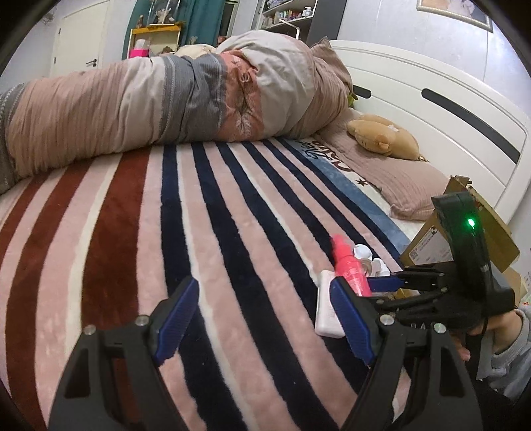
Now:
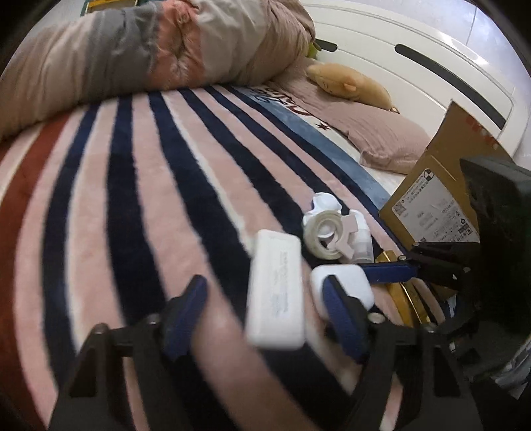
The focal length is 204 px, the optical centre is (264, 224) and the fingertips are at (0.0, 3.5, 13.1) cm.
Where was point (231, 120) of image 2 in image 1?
[292, 180]
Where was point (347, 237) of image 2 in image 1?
[374, 275]
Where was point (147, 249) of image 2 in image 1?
[258, 279]
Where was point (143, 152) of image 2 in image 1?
[235, 207]
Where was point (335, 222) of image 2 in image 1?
[367, 265]
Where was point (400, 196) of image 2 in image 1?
[415, 245]
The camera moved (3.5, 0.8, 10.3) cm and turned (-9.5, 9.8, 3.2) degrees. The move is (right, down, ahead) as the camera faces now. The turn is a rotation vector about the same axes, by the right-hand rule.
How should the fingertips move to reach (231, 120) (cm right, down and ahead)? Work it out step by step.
In image 1: (292, 180)
Lens distortion: too large to triangulate
Estimated depth: about 29.8 cm
Right of the camera: about -5.4 cm
Down from the camera: about -16.9 cm
Offset = (right, down, depth) - fingertips = (-5.4, -16.9, 29.8) - (0.0, 3.5, 13.1) = (-5.4, -20.4, 16.7) cm
Would closing now pinch that exact spot? no
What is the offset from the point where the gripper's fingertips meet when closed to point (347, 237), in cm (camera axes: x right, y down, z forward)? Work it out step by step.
In image 1: (374, 275)
Lens distortion: too large to triangulate
Estimated depth: about 16.3 cm
Right of the camera: about 7.0 cm
Down from the camera: about 1.1 cm
Offset = (right, down, depth) - fingertips = (7.0, 1.1, 16.3) - (0.0, 3.5, 13.1) = (7.0, -2.4, 3.2) cm
Would closing now pinch that exact spot? no
